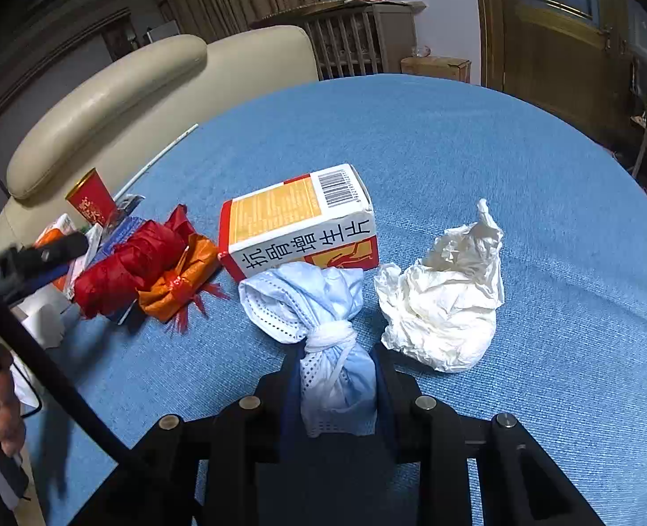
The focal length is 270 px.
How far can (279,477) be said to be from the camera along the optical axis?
0.097 metres

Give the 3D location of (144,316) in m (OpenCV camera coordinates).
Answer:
(-0.143, 0.040, 0.182)

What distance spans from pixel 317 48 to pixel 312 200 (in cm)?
216.6

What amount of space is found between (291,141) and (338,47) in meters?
1.874

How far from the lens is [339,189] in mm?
136

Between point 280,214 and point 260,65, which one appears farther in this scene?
point 260,65

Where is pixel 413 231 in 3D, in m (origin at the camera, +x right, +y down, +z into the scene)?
(0.059, -0.021, 0.171)

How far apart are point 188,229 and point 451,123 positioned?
295 mm

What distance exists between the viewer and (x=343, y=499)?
0.086 m

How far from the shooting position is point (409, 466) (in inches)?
3.52

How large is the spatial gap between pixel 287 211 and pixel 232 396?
0.334 ft

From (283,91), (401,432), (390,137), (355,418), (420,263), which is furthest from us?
(283,91)

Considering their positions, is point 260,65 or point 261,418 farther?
point 260,65

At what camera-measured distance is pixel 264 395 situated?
0.262 feet

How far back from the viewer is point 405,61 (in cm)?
152.9

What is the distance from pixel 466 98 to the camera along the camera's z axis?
0.314m

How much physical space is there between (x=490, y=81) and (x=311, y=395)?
8.324 feet

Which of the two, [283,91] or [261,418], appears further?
[283,91]

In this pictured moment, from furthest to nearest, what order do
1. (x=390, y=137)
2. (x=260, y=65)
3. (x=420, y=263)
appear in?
(x=260, y=65), (x=390, y=137), (x=420, y=263)

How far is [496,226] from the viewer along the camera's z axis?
0.084 meters

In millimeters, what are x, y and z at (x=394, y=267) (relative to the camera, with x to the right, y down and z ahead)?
(31, 2, 115)

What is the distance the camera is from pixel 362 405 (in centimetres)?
9.5

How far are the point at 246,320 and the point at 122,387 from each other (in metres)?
0.117
